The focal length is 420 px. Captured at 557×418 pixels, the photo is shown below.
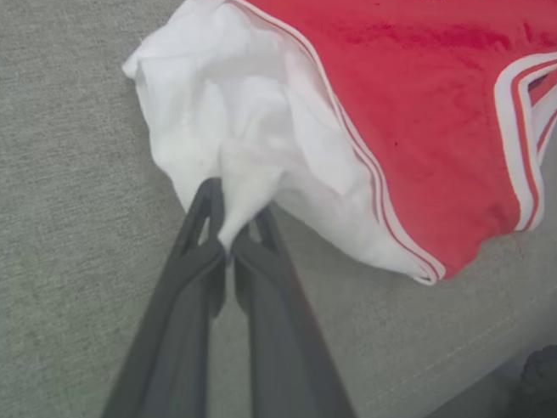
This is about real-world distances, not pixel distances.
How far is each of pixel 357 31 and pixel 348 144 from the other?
0.076 metres

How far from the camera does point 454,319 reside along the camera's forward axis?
20.0cm

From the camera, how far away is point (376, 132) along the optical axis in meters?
0.193

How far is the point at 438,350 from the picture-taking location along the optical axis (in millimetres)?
196

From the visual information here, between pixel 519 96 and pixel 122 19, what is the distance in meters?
0.204

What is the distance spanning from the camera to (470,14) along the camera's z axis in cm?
23.8

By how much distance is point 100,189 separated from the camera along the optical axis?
0.152 metres

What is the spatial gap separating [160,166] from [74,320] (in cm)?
6.0

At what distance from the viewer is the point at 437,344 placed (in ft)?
0.643

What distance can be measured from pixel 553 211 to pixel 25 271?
25.2 cm

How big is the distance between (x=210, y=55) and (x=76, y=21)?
7.0cm

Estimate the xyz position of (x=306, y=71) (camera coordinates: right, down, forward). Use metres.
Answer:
(0.012, -0.061, 0.180)

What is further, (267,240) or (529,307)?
(529,307)

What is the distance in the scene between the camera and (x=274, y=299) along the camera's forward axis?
7.3 cm

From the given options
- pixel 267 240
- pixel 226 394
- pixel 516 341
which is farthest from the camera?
pixel 516 341

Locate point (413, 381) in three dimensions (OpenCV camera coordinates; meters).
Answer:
(0.057, 0.073, 0.190)

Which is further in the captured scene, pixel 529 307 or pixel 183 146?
pixel 529 307

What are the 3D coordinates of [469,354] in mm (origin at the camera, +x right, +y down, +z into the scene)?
(88, 67, 205)

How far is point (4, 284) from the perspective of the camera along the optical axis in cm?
13.5

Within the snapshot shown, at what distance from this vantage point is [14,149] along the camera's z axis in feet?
0.477

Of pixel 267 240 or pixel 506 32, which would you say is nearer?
pixel 267 240

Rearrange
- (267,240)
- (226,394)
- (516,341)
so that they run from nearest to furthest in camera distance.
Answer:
(267,240), (226,394), (516,341)
